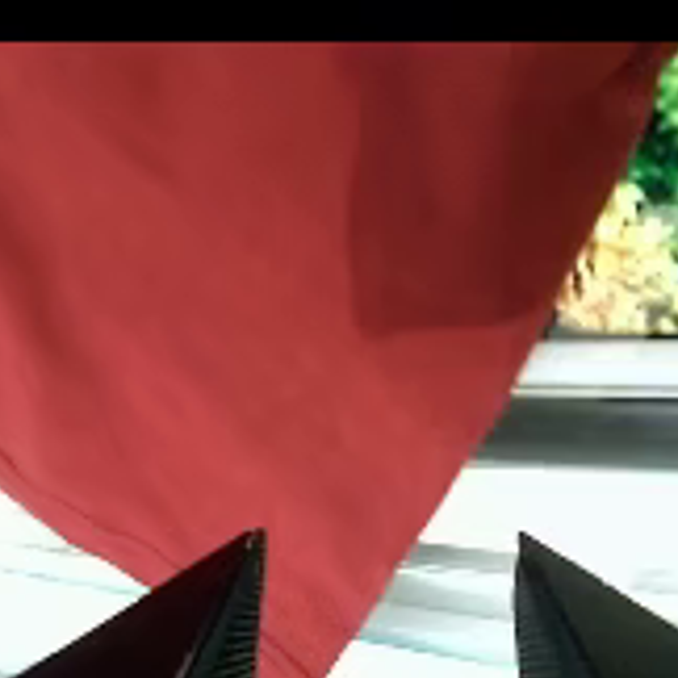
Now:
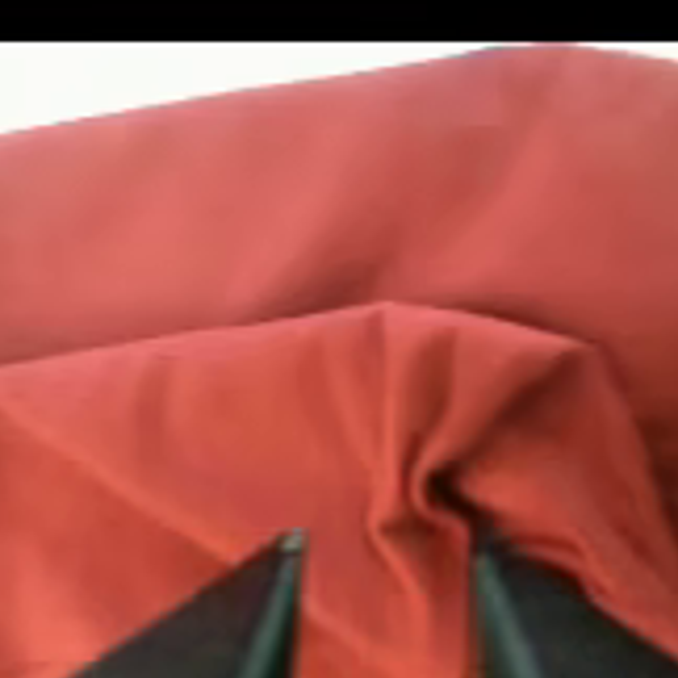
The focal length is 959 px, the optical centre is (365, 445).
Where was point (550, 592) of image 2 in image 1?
on the gripper
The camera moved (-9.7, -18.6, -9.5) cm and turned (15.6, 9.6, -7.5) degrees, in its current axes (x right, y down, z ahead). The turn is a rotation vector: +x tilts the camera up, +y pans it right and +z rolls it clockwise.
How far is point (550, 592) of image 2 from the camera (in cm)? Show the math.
Match in image 1: it moves with the camera, so can't triangulate
Depth by eye ≈ 17.4 cm
